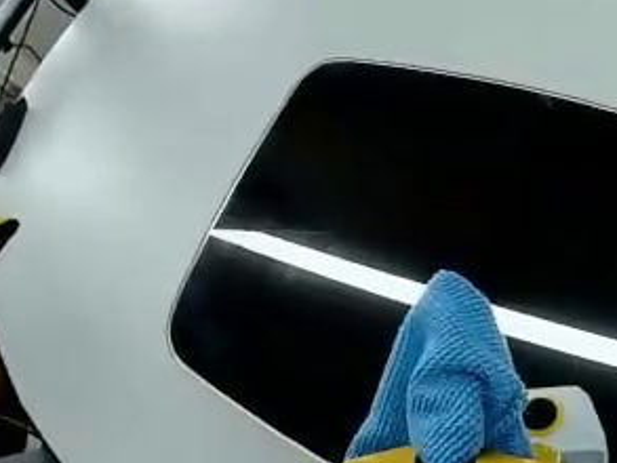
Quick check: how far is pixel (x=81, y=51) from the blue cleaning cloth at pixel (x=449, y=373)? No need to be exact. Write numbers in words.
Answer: Fifty-five centimetres
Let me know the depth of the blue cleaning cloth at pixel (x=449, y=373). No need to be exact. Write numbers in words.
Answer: Ten centimetres
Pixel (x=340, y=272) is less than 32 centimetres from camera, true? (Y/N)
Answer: Y
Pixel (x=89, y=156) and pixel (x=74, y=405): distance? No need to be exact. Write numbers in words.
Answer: Eighteen centimetres
